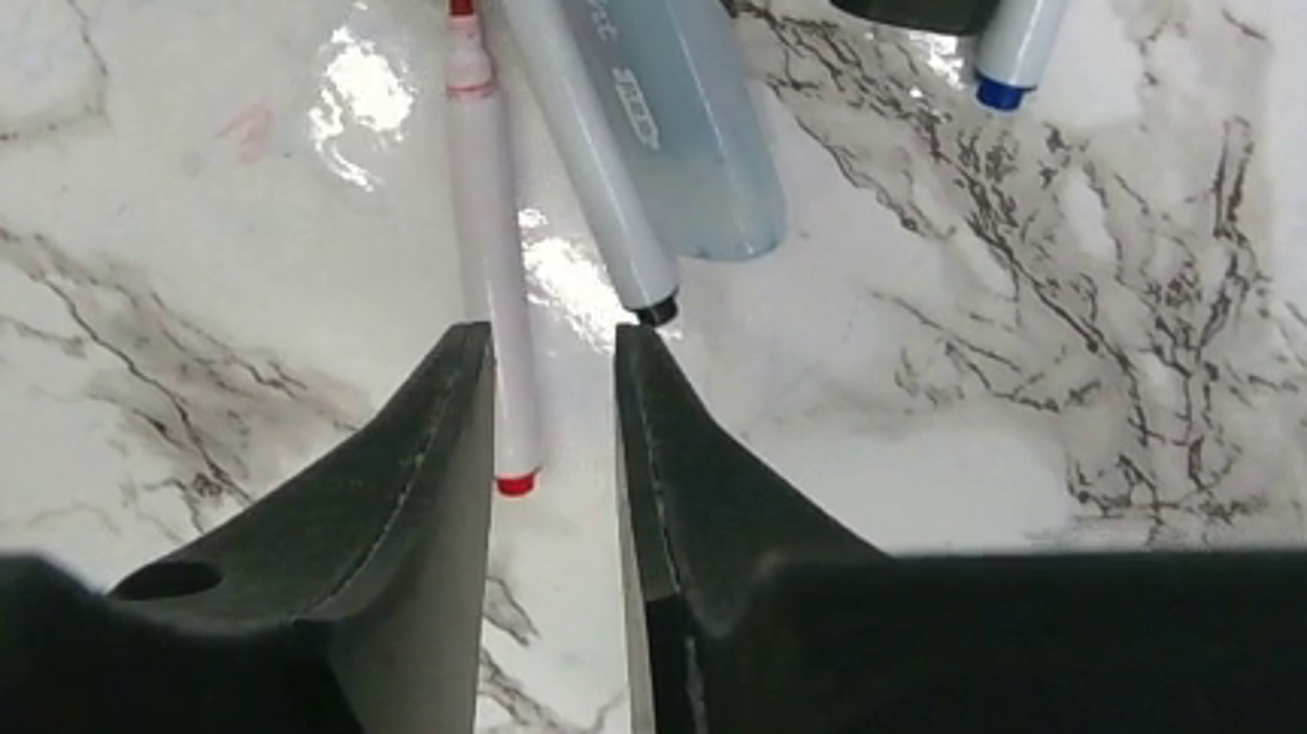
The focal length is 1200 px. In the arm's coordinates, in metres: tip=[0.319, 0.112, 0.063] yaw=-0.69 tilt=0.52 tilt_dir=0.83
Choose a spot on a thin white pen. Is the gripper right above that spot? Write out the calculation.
Thin white pen: at (477, 113)
Going straight down, the gripper lands at: (556, 215)
Error right in the image ≈ -0.012 m
Error up in the image ≈ 0.018 m
Image right, in the arm's axes = (cos(yaw), sin(yaw)) = (cos(-0.69), sin(-0.69)) = (0.771, -0.637)
Image up, in the arm's axes = (-sin(yaw), cos(yaw)) = (0.637, 0.771)
Move = error right × image right + error up × image up = -0.012 × (0.771, -0.637) + 0.018 × (0.637, 0.771) = (0.002, 0.022) m
Goal = tip + move = (0.319, 0.112) + (0.002, 0.022) = (0.321, 0.134) m
Length of the move = √(0.002² + 0.022²) = 0.022 m
Lined up (within 0.02 m)? 0.022 ≥ 0.02, so no
